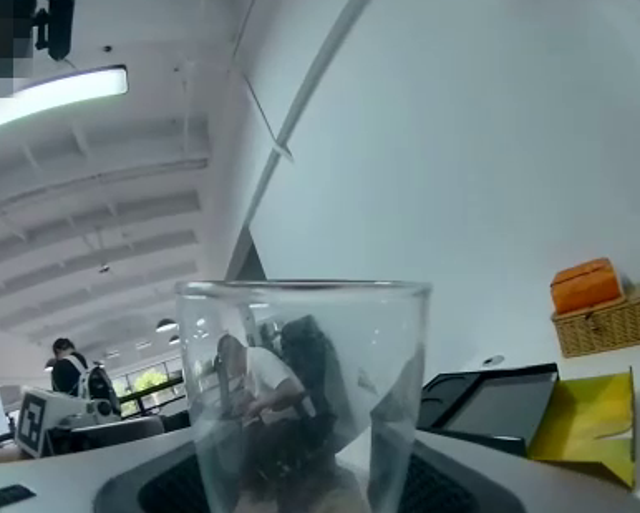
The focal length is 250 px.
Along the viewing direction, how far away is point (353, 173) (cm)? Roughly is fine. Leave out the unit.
108
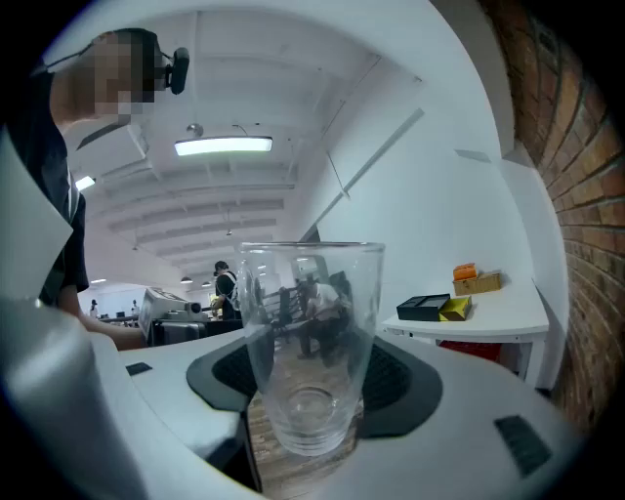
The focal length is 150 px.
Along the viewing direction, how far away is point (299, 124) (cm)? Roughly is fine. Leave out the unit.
167
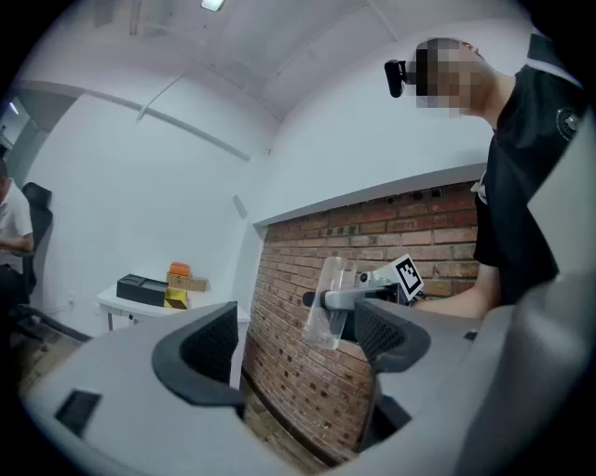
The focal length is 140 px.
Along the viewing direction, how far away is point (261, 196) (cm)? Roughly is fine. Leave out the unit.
125
